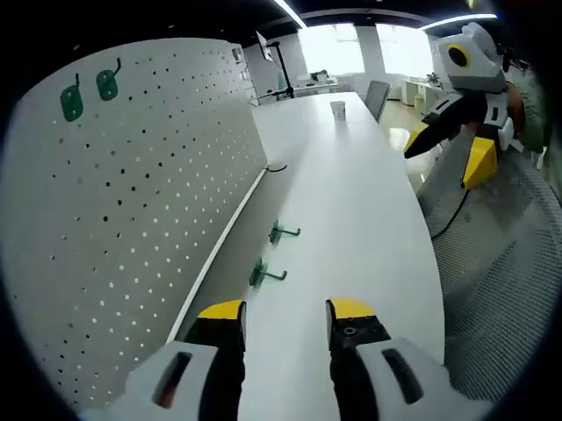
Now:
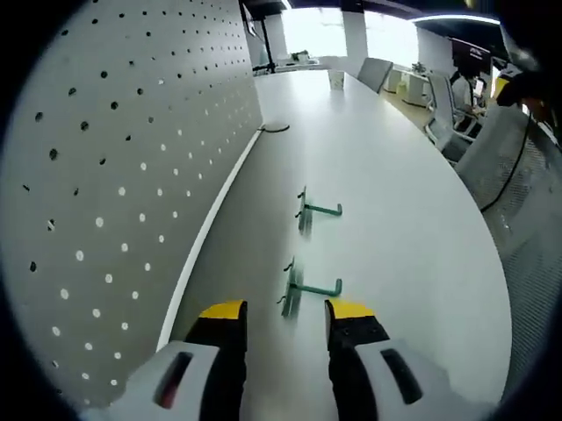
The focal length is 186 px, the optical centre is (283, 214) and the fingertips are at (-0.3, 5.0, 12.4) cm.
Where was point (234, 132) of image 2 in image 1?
[237, 176]
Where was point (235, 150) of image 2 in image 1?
[238, 193]
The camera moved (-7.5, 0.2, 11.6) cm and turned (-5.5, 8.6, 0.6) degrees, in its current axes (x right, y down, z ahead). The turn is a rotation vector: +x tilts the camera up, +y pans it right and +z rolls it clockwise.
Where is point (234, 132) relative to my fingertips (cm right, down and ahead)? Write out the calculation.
Same point in image 1: (237, 176)
Lens distortion: too large to triangulate
Estimated depth ≈ 23.9 cm
Right of the camera ≈ -6.9 cm
Down from the camera ≈ -11.5 cm
From the fingertips = (right, down, depth) - fingertips = (-6.9, -11.5, 23.9) - (-0.3, 5.0, 12.4) = (-6.6, -16.5, 11.5) cm
Between the fingers? no
